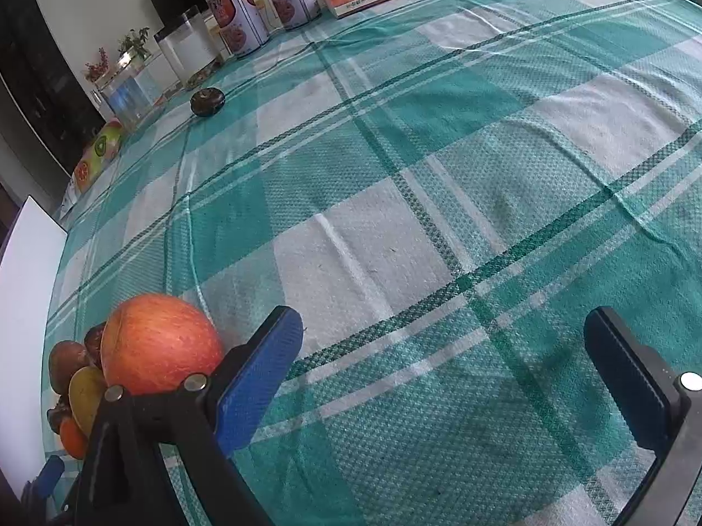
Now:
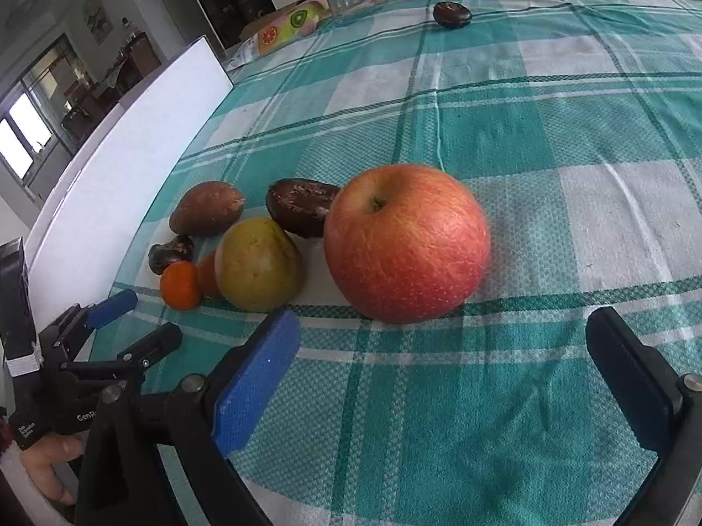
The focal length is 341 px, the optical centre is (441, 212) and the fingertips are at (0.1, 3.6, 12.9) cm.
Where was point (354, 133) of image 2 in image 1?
[139, 261]
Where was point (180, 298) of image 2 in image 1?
[76, 450]
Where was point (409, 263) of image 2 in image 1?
[137, 386]
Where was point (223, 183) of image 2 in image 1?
[66, 341]
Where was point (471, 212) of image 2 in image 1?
[169, 327]
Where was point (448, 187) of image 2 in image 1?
[146, 312]
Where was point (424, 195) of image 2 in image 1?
[128, 328]
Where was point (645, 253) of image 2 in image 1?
[358, 296]
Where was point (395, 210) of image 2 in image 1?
[118, 347]
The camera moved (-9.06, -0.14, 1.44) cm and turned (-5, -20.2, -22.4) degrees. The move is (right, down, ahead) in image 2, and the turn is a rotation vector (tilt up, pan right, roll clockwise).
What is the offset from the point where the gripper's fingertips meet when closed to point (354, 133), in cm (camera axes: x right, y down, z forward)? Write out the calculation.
Same point in image 1: (139, 261)
Lens distortion: too large to triangulate
Depth by eye ≈ 24.8 cm
Right of the camera ≈ -6.6 cm
Down from the camera ≈ -5.9 cm
From the fingertips = (right, down, depth) - fingertips = (-6.6, -5.9, 24.8) - (0.1, 3.6, 12.9) = (-6.7, -9.5, 11.9) cm
Between the fingers? no
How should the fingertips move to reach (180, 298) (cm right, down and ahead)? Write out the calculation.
Same point in image 1: (76, 450)
Lens distortion: too large to triangulate
Depth by eye ≈ 16.7 cm
Right of the camera ≈ -16.9 cm
Down from the camera ≈ 5.6 cm
From the fingertips = (right, down, depth) - fingertips = (-16.9, 5.6, 16.7) - (0.1, 3.6, 12.9) = (-17.0, 2.0, 3.8) cm
Between the fingers? no
